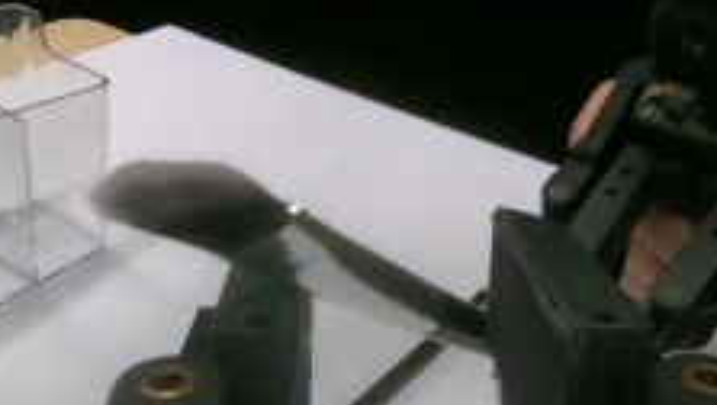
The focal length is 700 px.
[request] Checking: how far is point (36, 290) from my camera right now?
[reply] 29.4 cm.
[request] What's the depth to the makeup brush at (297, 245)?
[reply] 8.3 cm.
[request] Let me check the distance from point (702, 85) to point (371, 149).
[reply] 26.8 cm.
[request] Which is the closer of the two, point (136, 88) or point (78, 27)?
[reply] Point (136, 88).
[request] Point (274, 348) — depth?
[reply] 7.3 cm.
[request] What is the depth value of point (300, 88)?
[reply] 52.9 cm.
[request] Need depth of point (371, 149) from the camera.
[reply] 46.6 cm.
